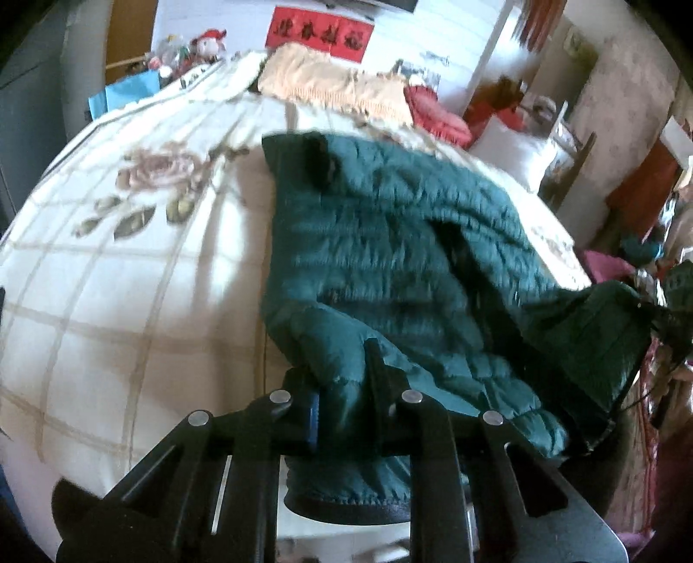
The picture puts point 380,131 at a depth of 59.8 cm.
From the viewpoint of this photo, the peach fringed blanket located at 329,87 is 85.2 cm away.
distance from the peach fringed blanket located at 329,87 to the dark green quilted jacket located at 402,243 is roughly 93.5 cm
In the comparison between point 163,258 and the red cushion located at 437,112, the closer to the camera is point 163,258.
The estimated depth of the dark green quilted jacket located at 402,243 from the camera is 28.9 cm.
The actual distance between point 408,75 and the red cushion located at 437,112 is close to 33.3 cm.
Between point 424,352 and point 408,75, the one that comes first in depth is point 424,352.
